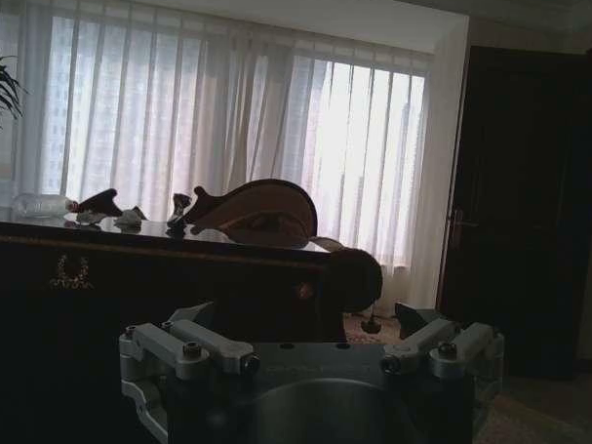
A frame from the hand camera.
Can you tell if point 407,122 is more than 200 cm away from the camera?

yes

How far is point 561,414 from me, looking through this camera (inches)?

79.1 in

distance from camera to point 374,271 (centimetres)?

185.2 cm

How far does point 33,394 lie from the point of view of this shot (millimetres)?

876 mm

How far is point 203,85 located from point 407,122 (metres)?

1.799 m

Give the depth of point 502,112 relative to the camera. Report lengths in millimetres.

2379 mm

